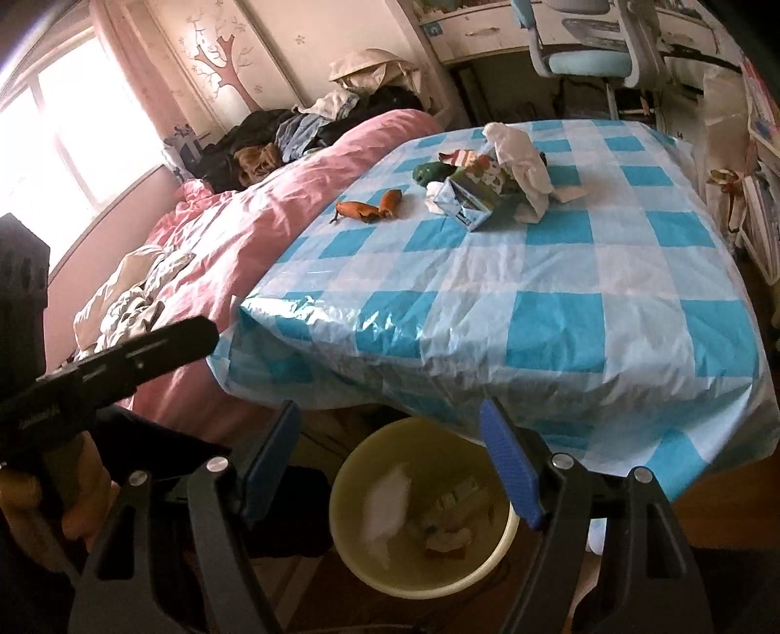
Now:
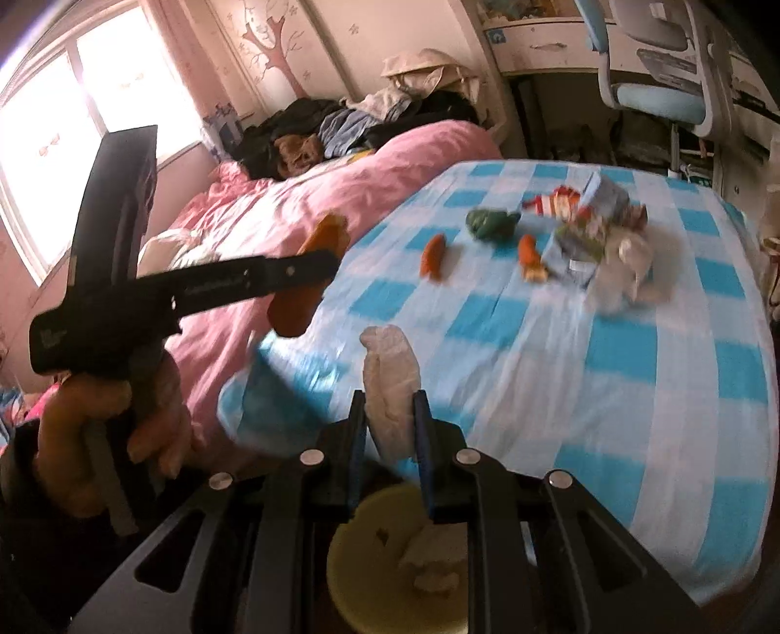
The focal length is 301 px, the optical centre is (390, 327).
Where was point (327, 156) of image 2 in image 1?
[285, 161]
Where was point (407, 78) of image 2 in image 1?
[353, 79]
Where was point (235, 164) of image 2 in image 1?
[198, 181]
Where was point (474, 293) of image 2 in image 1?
[424, 220]
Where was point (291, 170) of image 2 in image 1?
[252, 179]
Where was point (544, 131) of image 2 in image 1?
[489, 112]
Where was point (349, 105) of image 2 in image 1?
[301, 111]
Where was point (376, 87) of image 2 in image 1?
[325, 91]
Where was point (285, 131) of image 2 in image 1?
[243, 144]
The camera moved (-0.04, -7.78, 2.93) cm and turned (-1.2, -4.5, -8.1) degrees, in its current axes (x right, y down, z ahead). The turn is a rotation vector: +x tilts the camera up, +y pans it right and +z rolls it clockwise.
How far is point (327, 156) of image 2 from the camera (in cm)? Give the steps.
Match in image 1: (285, 161)
Lens distortion: too large to triangulate
Depth ≈ 95.0 cm
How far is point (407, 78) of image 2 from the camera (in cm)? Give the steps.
Match in image 1: (353, 79)
Lens distortion: too large to triangulate
Depth ≈ 79.3 cm
